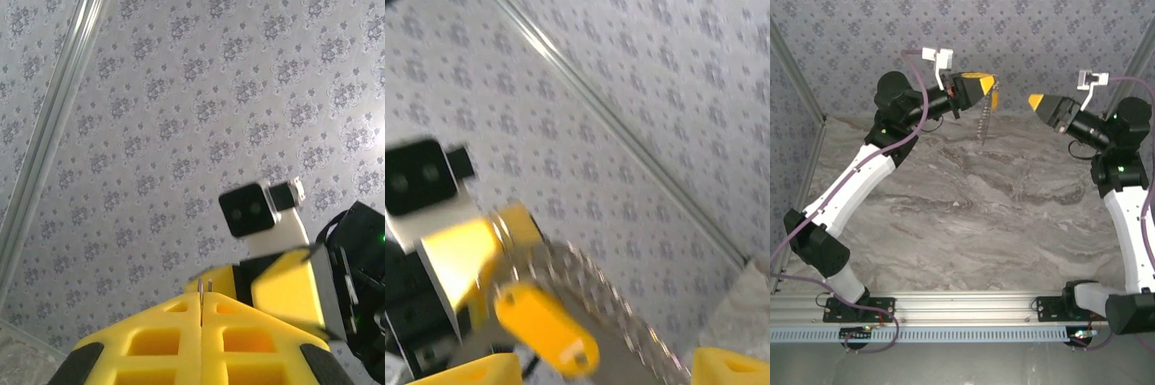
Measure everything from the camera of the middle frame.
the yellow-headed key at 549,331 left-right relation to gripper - Left.
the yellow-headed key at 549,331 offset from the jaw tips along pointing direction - 60 mm.
